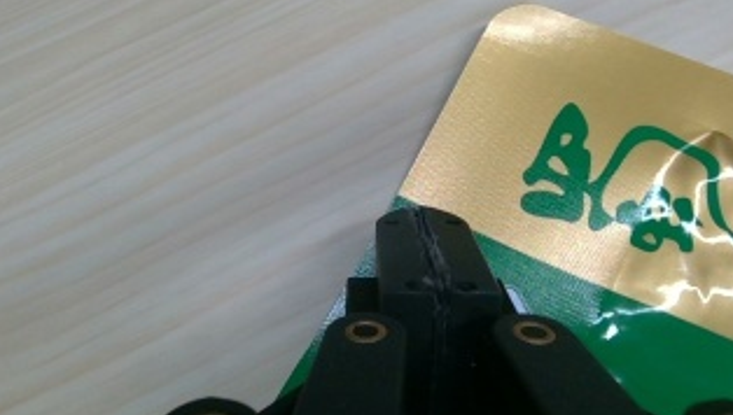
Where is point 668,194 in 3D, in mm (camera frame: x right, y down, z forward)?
(69, -3, 114)

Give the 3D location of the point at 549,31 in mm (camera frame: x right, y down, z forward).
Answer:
(47, -45, 130)

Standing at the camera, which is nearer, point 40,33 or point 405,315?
point 405,315

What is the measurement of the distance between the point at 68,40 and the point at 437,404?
0.503ft

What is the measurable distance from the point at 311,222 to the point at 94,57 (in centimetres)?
8.9

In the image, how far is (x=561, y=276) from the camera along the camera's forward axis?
3.68 inches

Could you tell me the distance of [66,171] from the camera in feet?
0.46

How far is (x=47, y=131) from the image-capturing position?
14.6 cm

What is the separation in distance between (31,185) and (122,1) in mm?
64

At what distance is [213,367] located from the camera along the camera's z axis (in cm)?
11.4

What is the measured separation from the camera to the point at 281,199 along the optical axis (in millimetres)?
127

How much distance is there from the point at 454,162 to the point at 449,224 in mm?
32

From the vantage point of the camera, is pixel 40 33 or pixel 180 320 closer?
pixel 180 320

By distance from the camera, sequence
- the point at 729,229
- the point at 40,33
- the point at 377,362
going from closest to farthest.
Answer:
the point at 377,362
the point at 729,229
the point at 40,33

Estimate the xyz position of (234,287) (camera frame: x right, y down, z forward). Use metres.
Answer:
(-0.031, 0.019, 0.120)

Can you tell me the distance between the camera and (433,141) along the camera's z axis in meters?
0.13

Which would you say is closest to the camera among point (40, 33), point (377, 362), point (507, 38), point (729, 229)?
point (377, 362)

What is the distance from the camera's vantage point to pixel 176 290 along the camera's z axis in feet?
0.40

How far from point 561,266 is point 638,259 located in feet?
0.08

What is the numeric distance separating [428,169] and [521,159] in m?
0.02

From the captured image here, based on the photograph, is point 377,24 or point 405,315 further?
point 377,24

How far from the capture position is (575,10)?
0.436 feet

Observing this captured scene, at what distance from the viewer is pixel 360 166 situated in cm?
12.7
